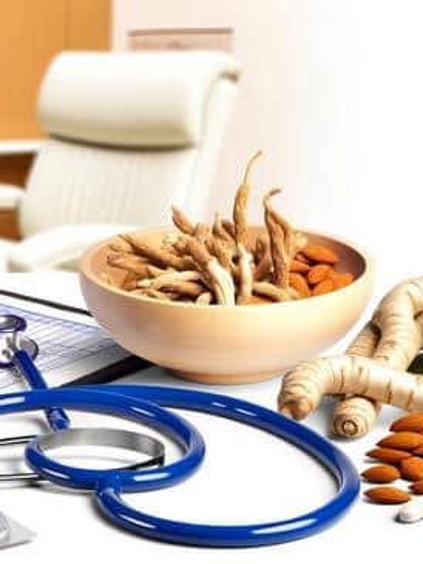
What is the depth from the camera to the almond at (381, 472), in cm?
90.0
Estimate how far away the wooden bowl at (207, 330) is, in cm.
106.7
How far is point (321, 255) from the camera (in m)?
1.191
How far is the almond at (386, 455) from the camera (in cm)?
92.4
